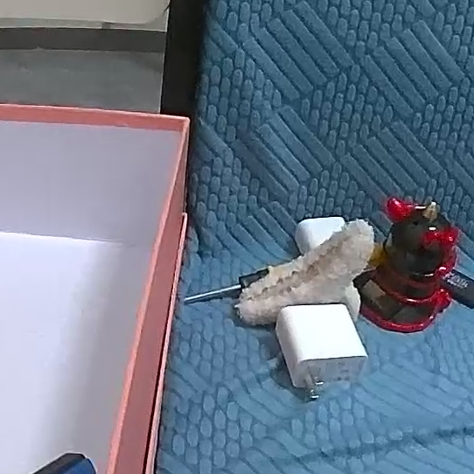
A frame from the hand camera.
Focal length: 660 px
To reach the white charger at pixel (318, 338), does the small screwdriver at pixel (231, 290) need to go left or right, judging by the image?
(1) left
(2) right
2
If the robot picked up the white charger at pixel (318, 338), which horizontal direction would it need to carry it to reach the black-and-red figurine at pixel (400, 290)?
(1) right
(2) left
1
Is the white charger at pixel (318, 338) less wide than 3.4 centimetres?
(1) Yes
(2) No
2
